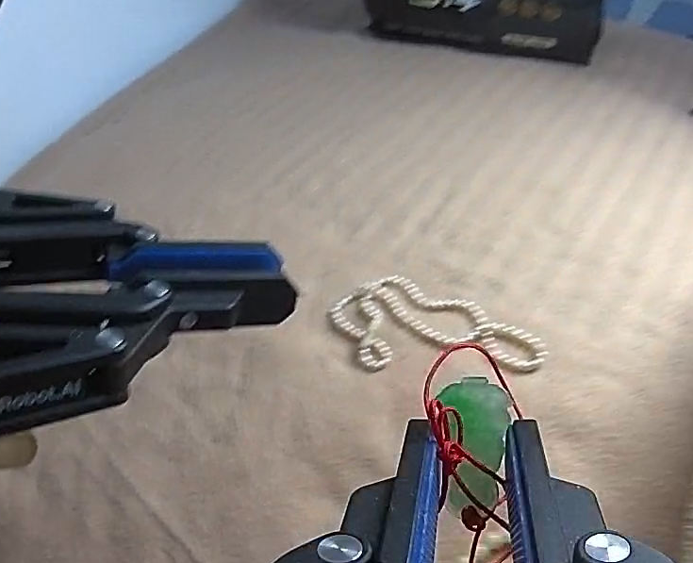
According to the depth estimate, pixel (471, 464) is 0.120 meters from the camera.
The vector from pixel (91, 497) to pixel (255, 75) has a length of 0.423 meters.
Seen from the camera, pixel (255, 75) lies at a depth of 0.555 meters.
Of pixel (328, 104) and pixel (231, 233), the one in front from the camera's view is pixel (231, 233).
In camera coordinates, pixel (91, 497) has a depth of 0.278 meters.
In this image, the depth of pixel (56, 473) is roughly 0.294 meters.
